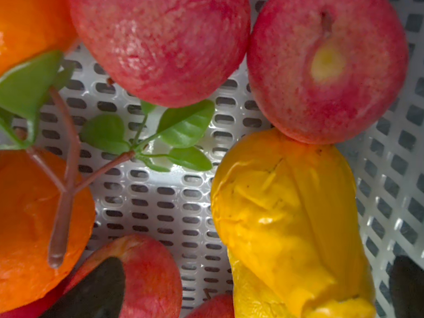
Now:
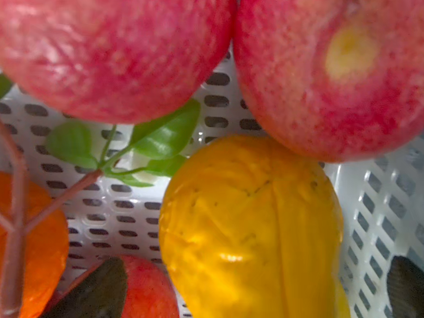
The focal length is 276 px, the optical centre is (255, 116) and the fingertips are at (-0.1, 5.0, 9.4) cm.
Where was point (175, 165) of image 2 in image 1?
[192, 154]
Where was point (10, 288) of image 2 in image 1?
[59, 237]
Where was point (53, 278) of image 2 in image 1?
[83, 241]
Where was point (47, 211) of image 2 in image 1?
[91, 179]
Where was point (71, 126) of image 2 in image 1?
[107, 117]
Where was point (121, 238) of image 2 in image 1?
[133, 219]
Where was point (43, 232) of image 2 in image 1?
[80, 201]
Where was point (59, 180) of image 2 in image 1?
[87, 164]
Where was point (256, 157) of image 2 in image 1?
[269, 143]
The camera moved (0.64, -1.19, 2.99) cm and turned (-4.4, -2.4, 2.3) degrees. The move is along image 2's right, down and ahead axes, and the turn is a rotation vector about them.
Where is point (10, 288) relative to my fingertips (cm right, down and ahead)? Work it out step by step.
Same point in image 1: (59, 237)
Lens distortion: small
Without the rotation = (59, 237) rotated by (4.4, 2.4, -2.3) degrees = (86, 217)
Shift in x = 86 - 10 = 76 px
Pixels from centre = 86 - 255 = -169 px
Depth = (focal length * move right - pixels from centre * move ahead) / shift = (276 * 0.64 - (-169) * 2.99) / 76 = (176.64 - (-505.31)) / 76 = 681.95 / 76 = 9.0 cm
Right of the camera: about -8.0 cm
Down from the camera: about 5.3 cm
From the fingertips = (right, down, depth) - fingertips = (-8.0, 5.3, 9.0) - (-0.1, 5.0, 9.4) = (-7.9, 0.3, -0.4) cm
Between the fingers? no
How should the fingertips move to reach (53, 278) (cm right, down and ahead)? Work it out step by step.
Same point in image 1: (83, 241)
Lens distortion: small
Without the rotation = (83, 241) rotated by (4.4, 2.4, -2.3) degrees = (108, 220)
Shift in y = 220 - 278 = -58 px
Pixels from centre = 220 - 116 = 104 px
Depth = (focal length * move down - pixels from centre * move ahead) / shift = (276 * (-1.19) - 104 * 2.99) / (-58) = (-328.44 - 310.96) / (-58) = -639.4 / (-58) = 11.0 cm
Right of the camera: about -8.1 cm
Down from the camera: about 6.1 cm
From the fingertips = (right, down, depth) - fingertips = (-8.1, 6.1, 11.0) - (-0.1, 5.0, 9.4) = (-8.0, 1.1, 1.6) cm
Between the fingers? no
